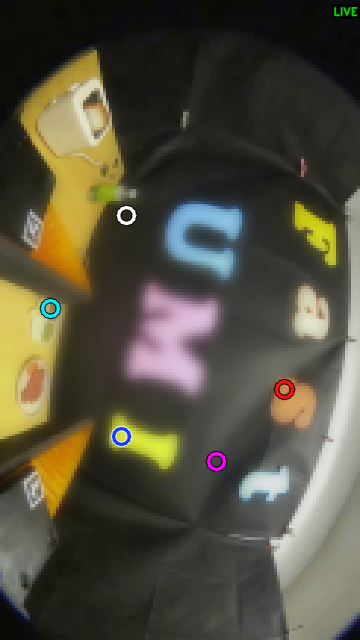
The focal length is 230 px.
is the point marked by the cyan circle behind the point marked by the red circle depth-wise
no
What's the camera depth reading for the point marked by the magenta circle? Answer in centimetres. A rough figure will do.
approximately 74 cm
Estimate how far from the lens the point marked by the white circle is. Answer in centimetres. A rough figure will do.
approximately 89 cm
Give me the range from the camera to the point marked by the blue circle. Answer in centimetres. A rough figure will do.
approximately 76 cm
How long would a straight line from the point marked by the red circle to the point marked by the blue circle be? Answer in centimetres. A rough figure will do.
approximately 75 cm
